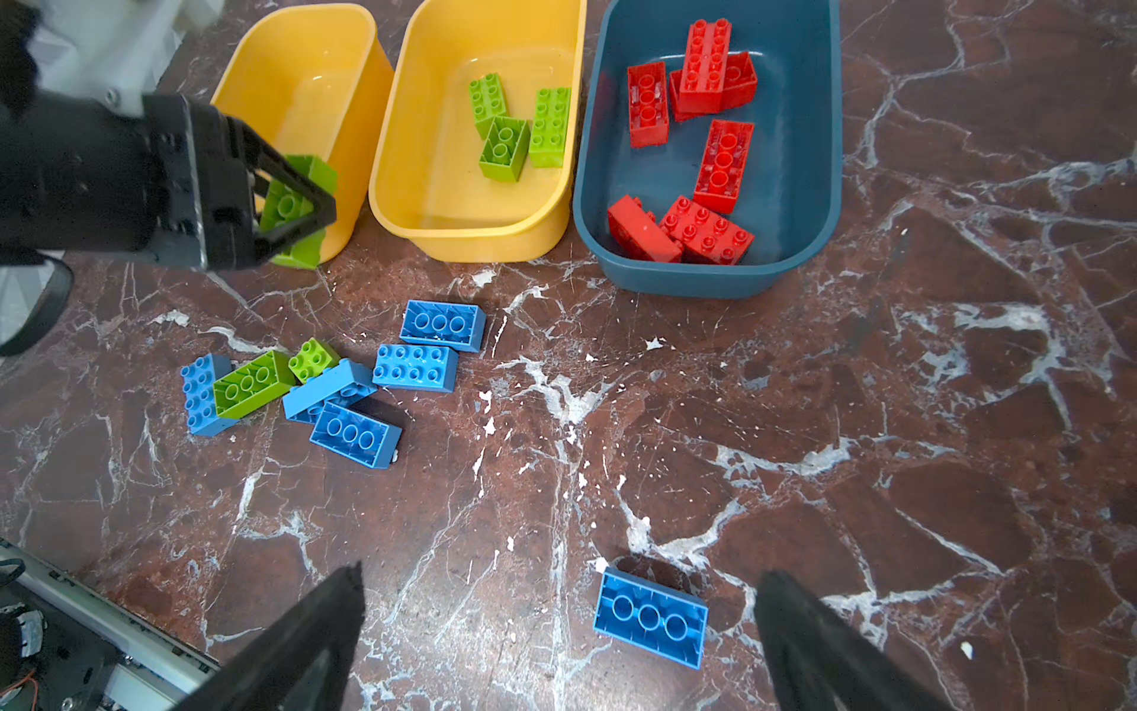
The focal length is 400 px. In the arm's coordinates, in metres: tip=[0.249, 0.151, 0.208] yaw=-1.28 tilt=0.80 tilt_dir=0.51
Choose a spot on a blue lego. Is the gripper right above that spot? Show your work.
Blue lego: pixel (645, 613)
Spot straight below the gripper: (611, 525)
Gap right in the image: about 0.020 m
Gap up in the image: about -0.047 m
Image right, in the arm's axes = (cos(yaw), sin(yaw)) = (cos(-1.28), sin(-1.28)) = (0.287, -0.958)
Image up, in the arm's axes = (-sin(yaw), cos(yaw)) = (0.958, 0.287)
Move = gap right * image right + gap up * image up = 0.020 * (0.287, -0.958) + (-0.047) * (0.958, 0.287) = (-0.039, -0.033) m
Goal = tip + move = (0.249, 0.151) + (-0.039, -0.033) = (0.210, 0.118) m
Length of the move = sqrt((-0.039)^2 + (-0.033)^2) = 0.051 m
Lined up (within 0.02 m)? 0.051 >= 0.02, so no
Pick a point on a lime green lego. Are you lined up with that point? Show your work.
Lime green lego: pixel (262, 378)
Spot straight below the gripper: (611, 525)
Gap right in the image: about -0.300 m
Gap up in the image: about 0.113 m
Image right, in the arm's axes = (cos(yaw), sin(yaw)) = (cos(-1.28), sin(-1.28)) = (0.287, -0.958)
Image up, in the arm's axes = (-sin(yaw), cos(yaw)) = (0.958, 0.287)
Move = gap right * image right + gap up * image up = -0.300 * (0.287, -0.958) + 0.113 * (0.958, 0.287) = (0.022, 0.320) m
Goal = tip + move = (0.249, 0.151) + (0.022, 0.320) = (0.271, 0.471) m
Length of the move = sqrt(0.022^2 + 0.320^2) = 0.321 m
Lined up (within 0.02 m)? 0.321 >= 0.02, so no
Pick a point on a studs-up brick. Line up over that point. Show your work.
Studs-up brick: pixel (716, 243)
Spot straight below the gripper: (611, 525)
Gap right in the image: about 0.089 m
Gap up in the image: about 0.185 m
Image right, in the arm's axes = (cos(yaw), sin(yaw)) = (cos(-1.28), sin(-1.28)) = (0.287, -0.958)
Image up, in the arm's axes = (-sin(yaw), cos(yaw)) = (0.958, 0.287)
Move = gap right * image right + gap up * image up = 0.089 * (0.287, -0.958) + 0.185 * (0.958, 0.287) = (0.203, -0.032) m
Goal = tip + move = (0.249, 0.151) + (0.203, -0.032) = (0.452, 0.119) m
Length of the move = sqrt(0.203^2 + (-0.032)^2) = 0.206 m
Lined up already (within 0.02 m)? 0.206 >= 0.02, so no
